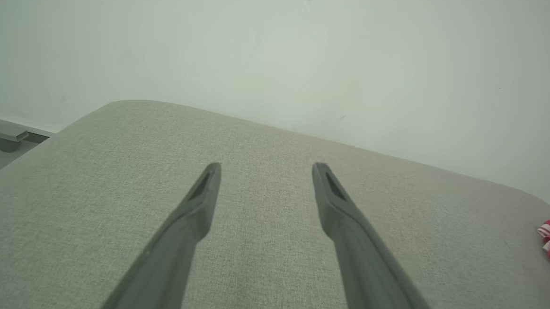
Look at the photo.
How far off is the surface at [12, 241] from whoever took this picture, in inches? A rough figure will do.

7 inches.

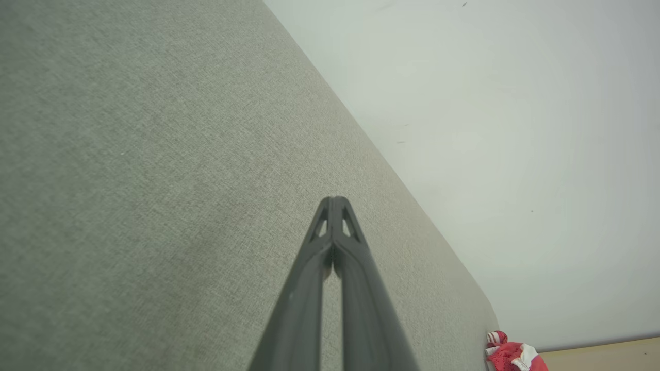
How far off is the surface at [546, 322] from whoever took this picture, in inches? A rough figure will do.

36 inches.

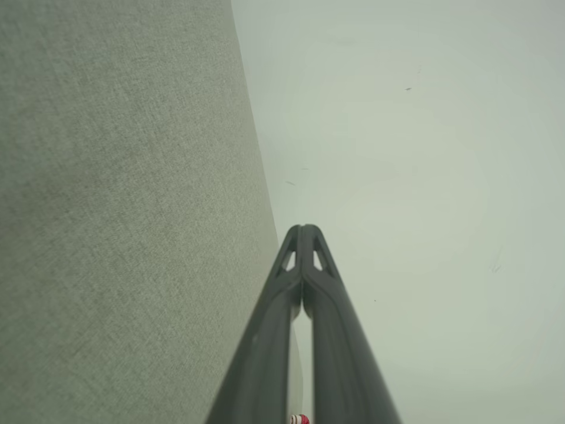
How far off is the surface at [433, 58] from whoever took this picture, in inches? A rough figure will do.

18 inches.

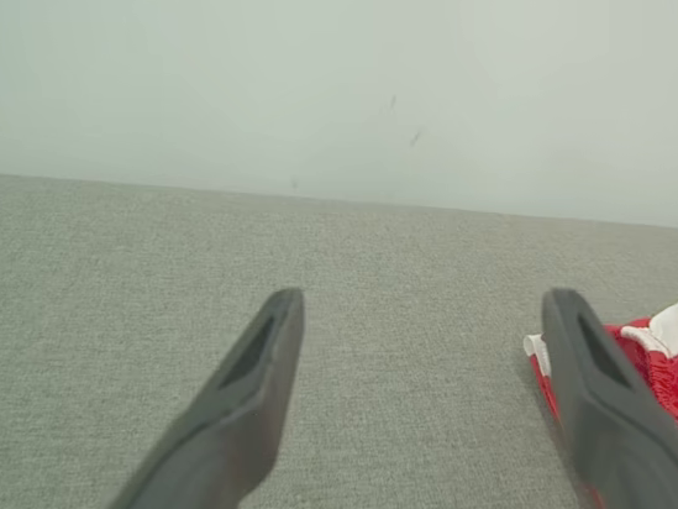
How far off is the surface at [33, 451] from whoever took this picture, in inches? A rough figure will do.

9 inches.

